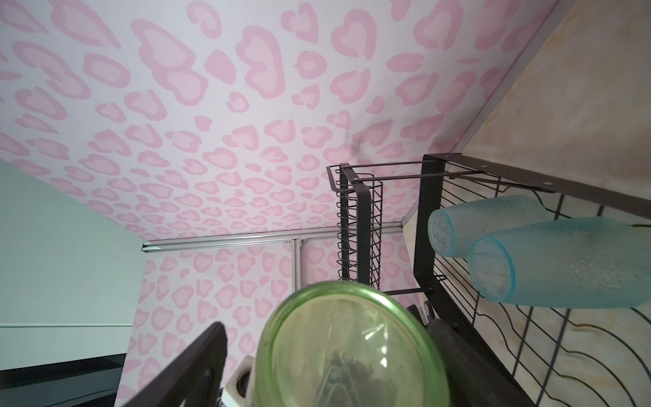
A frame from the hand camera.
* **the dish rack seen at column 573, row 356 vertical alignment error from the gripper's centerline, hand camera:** 0.17 metres down
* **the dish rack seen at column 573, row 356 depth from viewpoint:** 0.26 metres
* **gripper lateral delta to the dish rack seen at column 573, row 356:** 0.29 metres to the right
